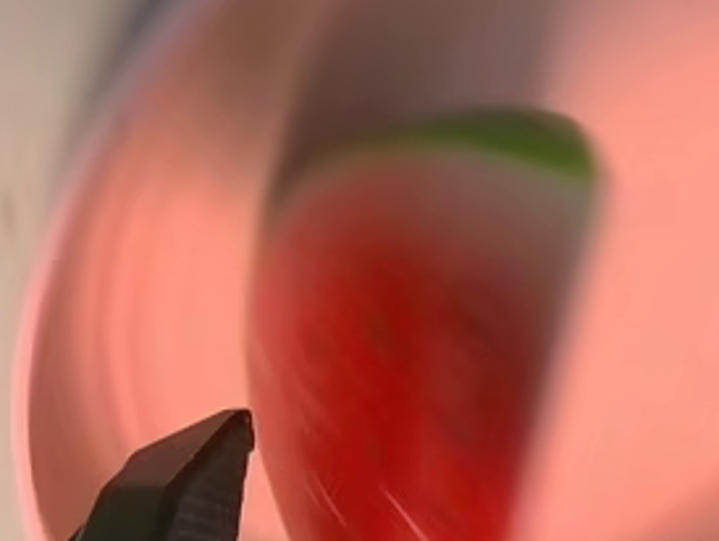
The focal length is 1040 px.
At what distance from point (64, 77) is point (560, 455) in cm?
12.4

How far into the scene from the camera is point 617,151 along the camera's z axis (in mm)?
167

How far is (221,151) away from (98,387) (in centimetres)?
4.3

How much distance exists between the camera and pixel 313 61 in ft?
0.47

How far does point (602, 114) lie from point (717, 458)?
0.329ft

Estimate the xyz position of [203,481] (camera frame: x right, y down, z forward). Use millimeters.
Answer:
(-16, 22, 109)

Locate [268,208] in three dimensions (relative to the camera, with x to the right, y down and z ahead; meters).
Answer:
(-0.013, -0.009, 0.154)

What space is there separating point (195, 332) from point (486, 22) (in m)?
0.06

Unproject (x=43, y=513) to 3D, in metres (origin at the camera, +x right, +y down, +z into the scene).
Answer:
(-0.051, 0.040, 0.170)

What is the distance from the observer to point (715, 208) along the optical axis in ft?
0.59

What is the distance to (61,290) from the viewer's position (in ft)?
0.49

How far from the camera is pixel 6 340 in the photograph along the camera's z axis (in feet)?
0.49

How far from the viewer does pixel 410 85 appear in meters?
0.15

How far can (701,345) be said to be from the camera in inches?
7.97

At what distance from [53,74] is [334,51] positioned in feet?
0.12

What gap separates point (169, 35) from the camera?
0.14m

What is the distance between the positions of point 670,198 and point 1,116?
4.20 inches

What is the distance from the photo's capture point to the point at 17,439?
0.528ft
